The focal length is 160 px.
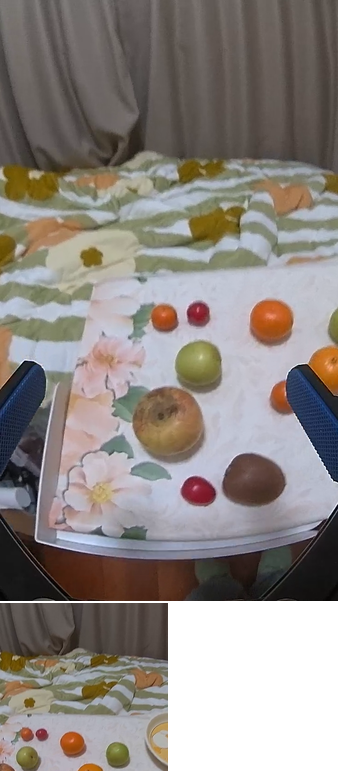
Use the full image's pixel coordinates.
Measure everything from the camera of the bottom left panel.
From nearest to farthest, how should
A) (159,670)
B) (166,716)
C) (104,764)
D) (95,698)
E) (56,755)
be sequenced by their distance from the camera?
(104,764)
(56,755)
(166,716)
(95,698)
(159,670)

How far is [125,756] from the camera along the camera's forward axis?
0.308 m

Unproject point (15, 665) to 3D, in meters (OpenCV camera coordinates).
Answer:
(-0.525, -0.192, 1.144)

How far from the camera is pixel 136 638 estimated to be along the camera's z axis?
138.3cm

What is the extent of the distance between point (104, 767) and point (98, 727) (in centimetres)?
12.8

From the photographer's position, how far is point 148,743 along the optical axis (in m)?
0.330

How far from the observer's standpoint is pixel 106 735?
0.409m

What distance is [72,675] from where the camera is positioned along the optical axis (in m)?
1.127

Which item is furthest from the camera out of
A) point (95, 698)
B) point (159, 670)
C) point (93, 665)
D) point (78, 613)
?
point (78, 613)

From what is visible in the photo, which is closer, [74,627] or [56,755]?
[56,755]

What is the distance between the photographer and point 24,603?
1.265m

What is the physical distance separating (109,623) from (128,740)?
1.250 meters

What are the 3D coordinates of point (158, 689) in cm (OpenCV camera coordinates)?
(45.0, 0.1, 90.6)

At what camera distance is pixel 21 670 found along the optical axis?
1122 mm

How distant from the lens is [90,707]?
712mm

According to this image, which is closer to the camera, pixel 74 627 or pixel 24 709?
pixel 24 709

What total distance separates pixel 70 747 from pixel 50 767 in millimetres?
71

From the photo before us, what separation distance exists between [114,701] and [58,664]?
0.654m

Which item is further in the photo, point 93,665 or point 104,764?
point 93,665

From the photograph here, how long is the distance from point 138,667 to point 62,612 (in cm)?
79.2

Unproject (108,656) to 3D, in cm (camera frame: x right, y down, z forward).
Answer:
(20.4, -27.4, 140.2)

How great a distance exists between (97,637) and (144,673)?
676mm

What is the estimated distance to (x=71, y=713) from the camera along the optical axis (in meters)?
0.778
